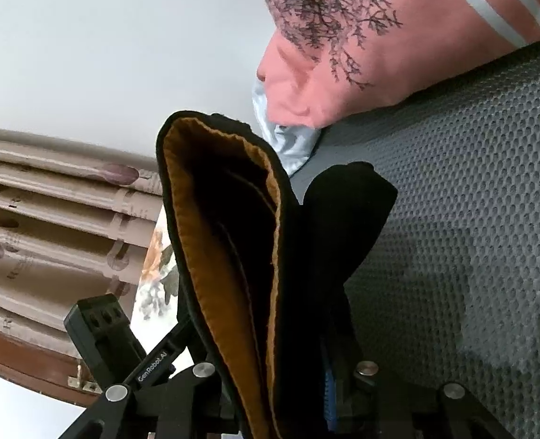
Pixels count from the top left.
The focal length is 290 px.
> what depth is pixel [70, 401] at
836 mm
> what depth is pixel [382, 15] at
126 mm
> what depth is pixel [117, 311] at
277 mm
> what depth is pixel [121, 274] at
853 mm
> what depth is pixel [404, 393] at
62 mm
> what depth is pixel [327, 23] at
175 mm
